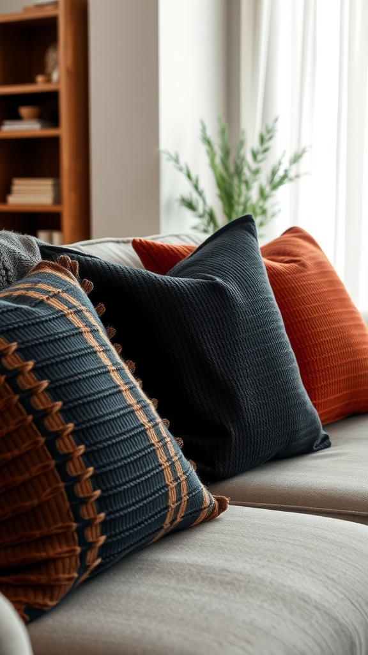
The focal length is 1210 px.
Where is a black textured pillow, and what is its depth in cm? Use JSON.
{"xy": [212, 351], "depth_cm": 231.4}
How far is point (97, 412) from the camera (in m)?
1.925
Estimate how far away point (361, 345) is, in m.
2.839
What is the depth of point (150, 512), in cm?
196.2
